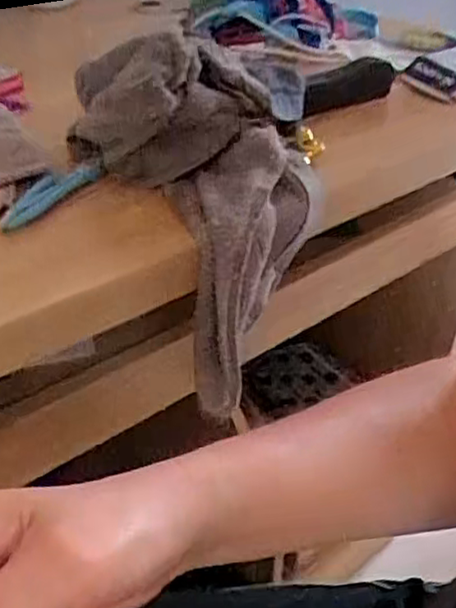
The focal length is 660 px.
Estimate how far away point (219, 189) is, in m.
0.376
